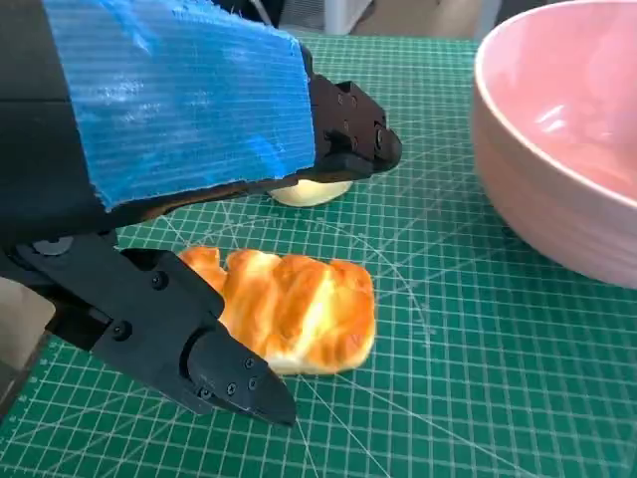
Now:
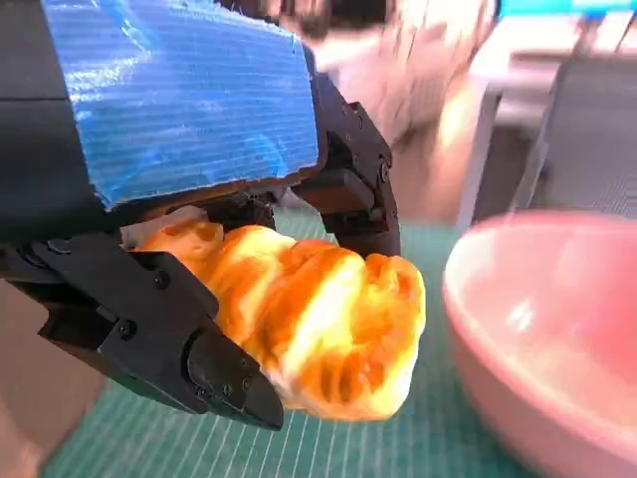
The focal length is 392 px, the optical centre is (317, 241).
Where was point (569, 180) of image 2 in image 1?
out of view
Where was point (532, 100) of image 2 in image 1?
out of view
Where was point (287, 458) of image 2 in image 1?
hidden
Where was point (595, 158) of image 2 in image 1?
out of view
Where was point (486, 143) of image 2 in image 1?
out of view
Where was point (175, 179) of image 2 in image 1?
on the gripper
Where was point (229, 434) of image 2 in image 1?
hidden
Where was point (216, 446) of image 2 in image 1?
hidden
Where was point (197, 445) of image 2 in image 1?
hidden
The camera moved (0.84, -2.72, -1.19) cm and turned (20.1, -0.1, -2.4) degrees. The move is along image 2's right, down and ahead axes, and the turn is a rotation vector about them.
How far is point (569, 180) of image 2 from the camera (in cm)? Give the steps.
In image 1: out of view, so can't triangulate
Estimated depth: about 97.0 cm
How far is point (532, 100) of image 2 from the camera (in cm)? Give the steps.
In image 1: out of view, so can't triangulate
Estimated depth: about 104.2 cm
